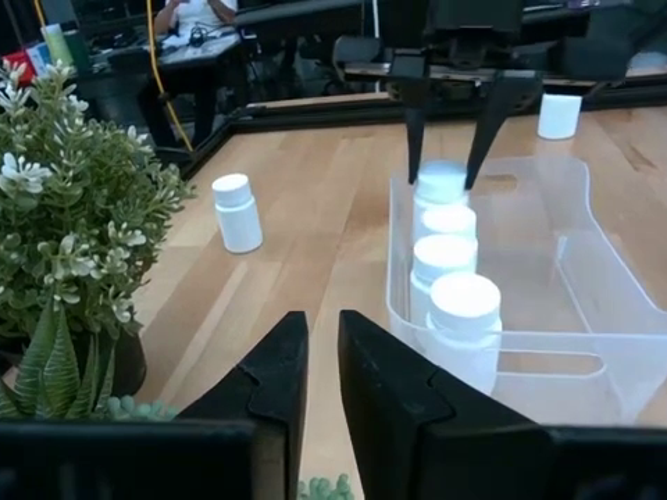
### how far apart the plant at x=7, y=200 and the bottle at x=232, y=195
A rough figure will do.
About 9 inches apart.

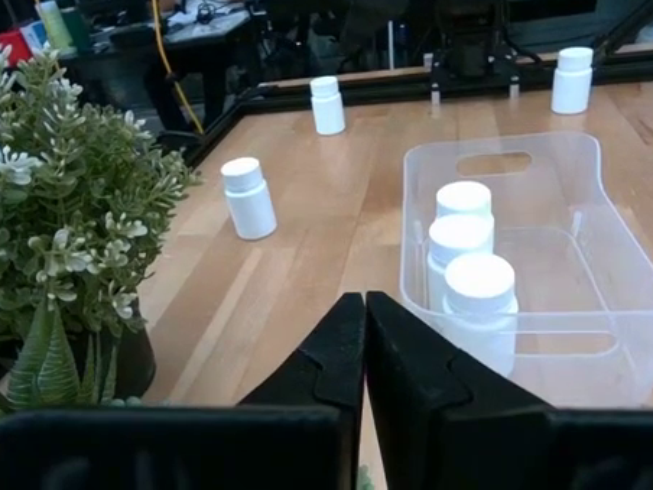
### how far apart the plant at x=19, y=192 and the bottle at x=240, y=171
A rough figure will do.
About 9 inches apart.

